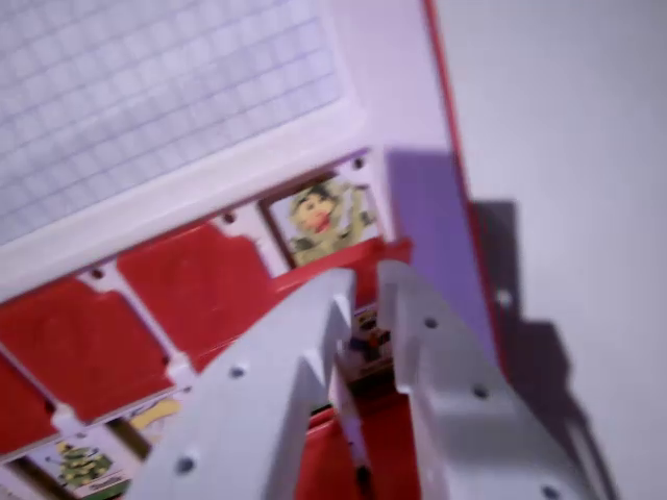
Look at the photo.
**Question:** Is the surface at 609,108 farther from the camera than the surface at 404,422, or is it the other way around?
**Answer:** surface at 609,108

**Question:** Compare the board at 417,208 with the surface at 23,33: which one is closer to the camera?
**Answer:** surface at 23,33

**Question:** What's the distance to the surface at 130,253 from the camera position? Answer in millimetres.
**Answer:** 79

**Question:** Give an estimate of the distance between the surface at 130,253 and the board at 417,208. Answer in millimetres.
**Answer:** 67

**Question:** 57 millimeters — is the surface at 115,185 closer than that to the camera?
**Answer:** nope

**Question:** Find the depth of the surface at 235,261. Answer in millimetres.
**Answer:** 85

**Question:** Between the surface at 23,33 and the surface at 115,185, what's the distance? Answer in millimetres.
**Answer:** 31

